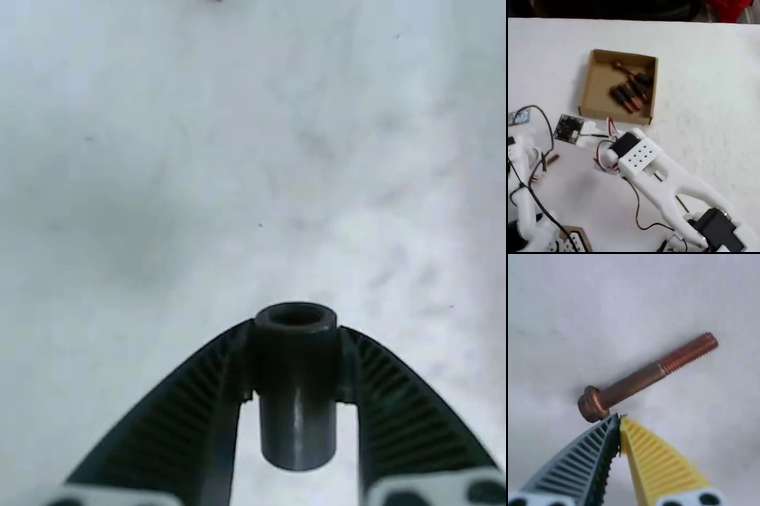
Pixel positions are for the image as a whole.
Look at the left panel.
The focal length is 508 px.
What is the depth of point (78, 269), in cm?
16.2
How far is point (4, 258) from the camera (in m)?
0.158
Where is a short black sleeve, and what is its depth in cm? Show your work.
Location: (297, 394)
Edge pixels: (294, 303), (294, 471)
Size in pixels = 471 - 303 = 168 px
Physical size ≈ 4.2 cm
Depth = focal length · physical size / size in pixels = 508 · 4.2 / 168 = 12.7 cm
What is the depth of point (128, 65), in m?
0.155
